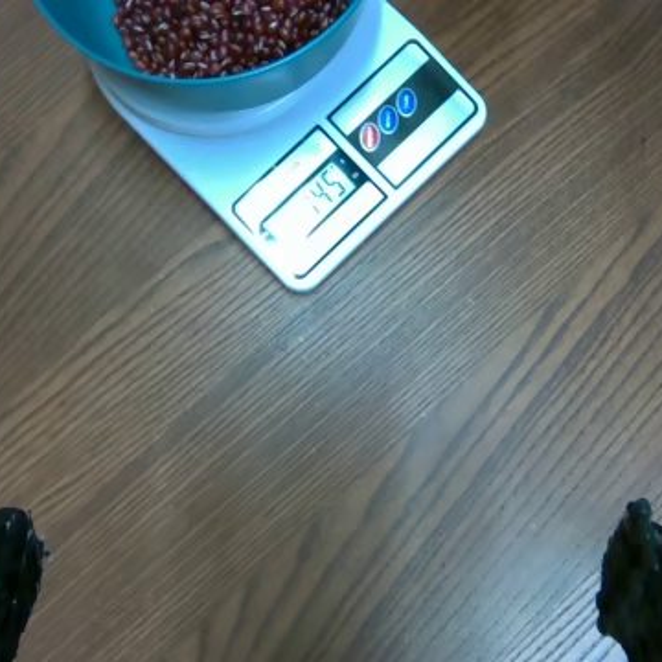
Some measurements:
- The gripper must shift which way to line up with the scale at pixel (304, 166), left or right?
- The answer is left.
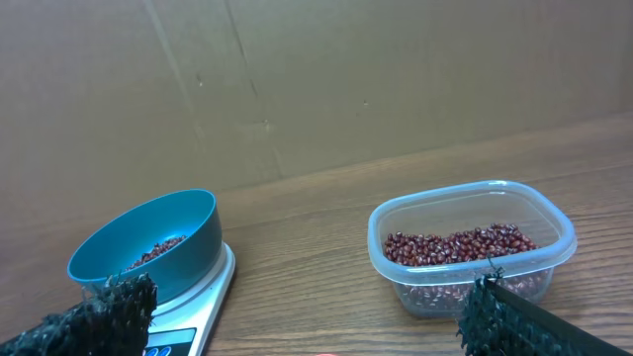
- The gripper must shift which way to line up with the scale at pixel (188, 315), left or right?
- The answer is left.
